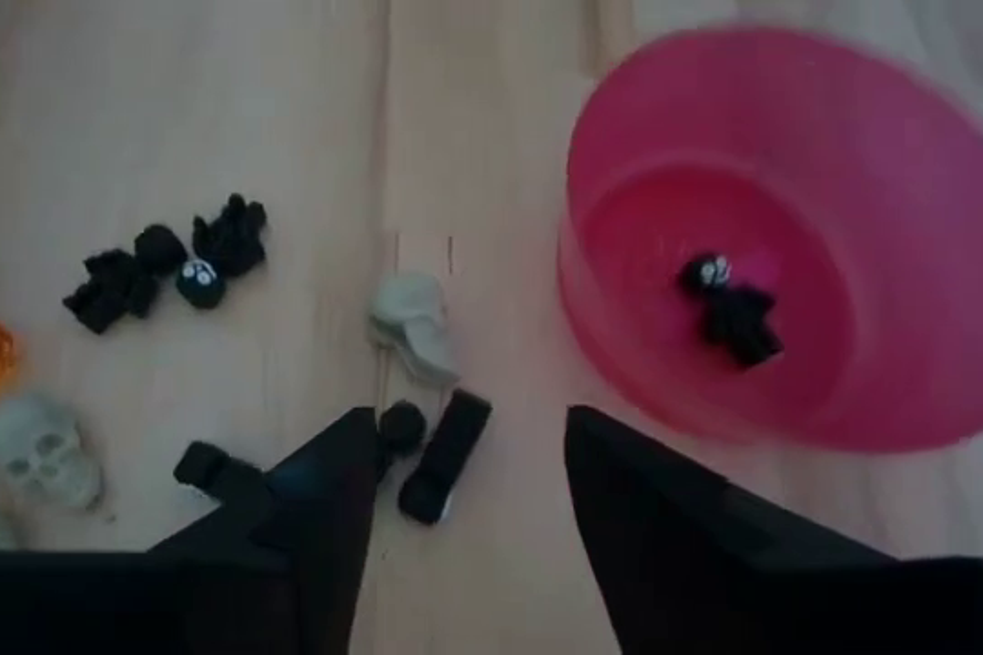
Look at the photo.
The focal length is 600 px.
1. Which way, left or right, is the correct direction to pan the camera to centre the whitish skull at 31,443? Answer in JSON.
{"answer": "left"}
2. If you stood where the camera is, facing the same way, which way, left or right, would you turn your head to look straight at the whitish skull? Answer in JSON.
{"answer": "left"}
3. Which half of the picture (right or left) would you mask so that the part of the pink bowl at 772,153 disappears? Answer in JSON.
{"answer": "right"}
